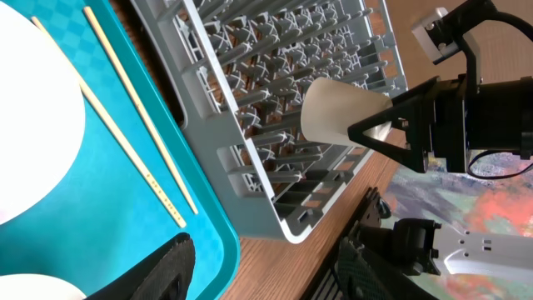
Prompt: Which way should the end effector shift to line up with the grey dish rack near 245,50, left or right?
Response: left

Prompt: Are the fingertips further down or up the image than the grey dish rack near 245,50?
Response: down

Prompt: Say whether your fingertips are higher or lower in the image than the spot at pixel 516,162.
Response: lower

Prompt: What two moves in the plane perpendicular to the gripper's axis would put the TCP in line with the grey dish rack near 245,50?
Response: left: 0.9 in / up: 1.6 in

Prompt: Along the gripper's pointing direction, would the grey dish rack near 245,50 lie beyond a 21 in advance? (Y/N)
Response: N

